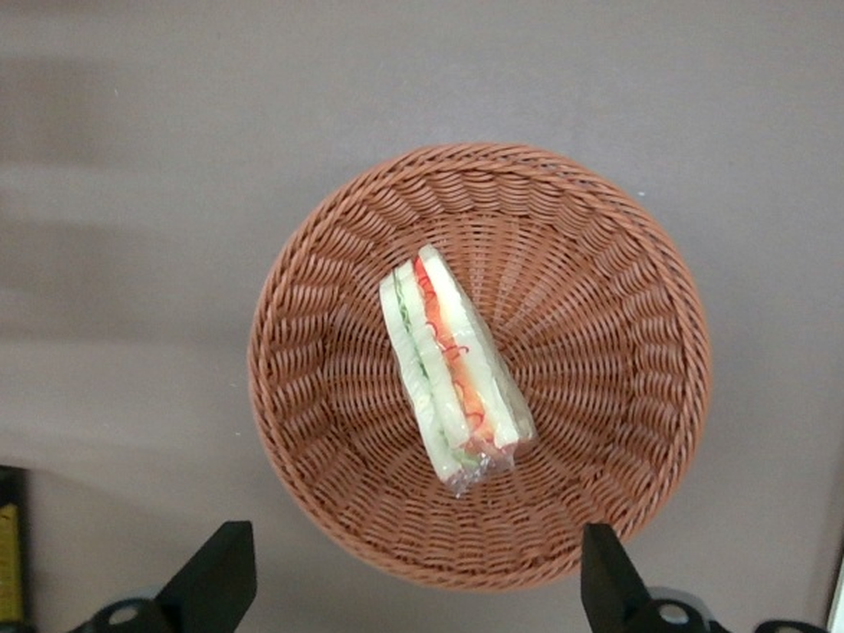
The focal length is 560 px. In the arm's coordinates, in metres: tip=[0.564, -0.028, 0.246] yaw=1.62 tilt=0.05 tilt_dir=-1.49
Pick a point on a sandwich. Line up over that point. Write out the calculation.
Sandwich: at (449, 379)
Spot straight below the gripper: (452, 411)
Error right in the image ≈ -0.002 m
Error up in the image ≈ 0.014 m
Image right, in the arm's axes = (cos(yaw), sin(yaw)) = (cos(1.62), sin(1.62)) = (-0.049, 0.999)
Image up, in the arm's axes = (-sin(yaw), cos(yaw)) = (-0.999, -0.049)
Move = error right * image right + error up * image up = -0.002 * (-0.049, 0.999) + 0.014 * (-0.999, -0.049) = (-0.014, -0.003) m
Goal = tip + move = (0.564, -0.028) + (-0.014, -0.003) = (0.550, -0.031) m
Distance to move = sqrt((-0.014)^2 + (-0.003)^2) = 0.014 m
Lined up to begin with (within 0.02 m)? 0.014 < 0.02, so yes
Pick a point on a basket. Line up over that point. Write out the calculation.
Basket: at (617, 287)
Spot straight below the gripper: (452, 411)
Error right in the image ≈ 0.106 m
Error up in the image ≈ 0.059 m
Image right, in the arm's axes = (cos(yaw), sin(yaw)) = (cos(1.62), sin(1.62)) = (-0.049, 0.999)
Image up, in the arm's axes = (-sin(yaw), cos(yaw)) = (-0.999, -0.049)
Move = error right * image right + error up * image up = 0.106 * (-0.049, 0.999) + 0.059 * (-0.999, -0.049) = (-0.064, 0.103) m
Goal = tip + move = (0.564, -0.028) + (-0.064, 0.103) = (0.500, 0.075) m
Distance to move = sqrt((-0.064)^2 + 0.103^2) = 0.121 m
Lined up to begin with (within 0.02 m)? 0.121 >= 0.02, so no
